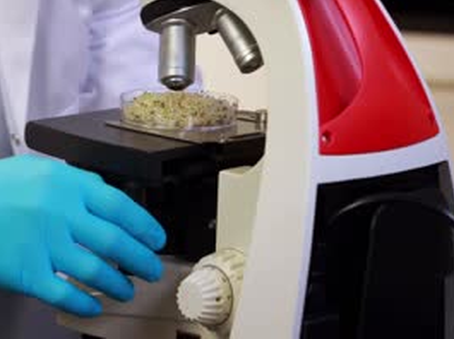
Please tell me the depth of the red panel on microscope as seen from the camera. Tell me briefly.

Its depth is about 1.1 meters.

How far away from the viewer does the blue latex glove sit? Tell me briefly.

Estimated at 1.2 meters.

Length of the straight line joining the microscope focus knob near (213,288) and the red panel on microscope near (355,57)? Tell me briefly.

0.2 meters or so.

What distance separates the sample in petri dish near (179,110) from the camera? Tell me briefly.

About 1.3 meters from the camera.

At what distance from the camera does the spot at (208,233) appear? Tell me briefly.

1.2 meters or so.

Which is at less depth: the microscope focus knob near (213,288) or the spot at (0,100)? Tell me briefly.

The microscope focus knob near (213,288) is in front.

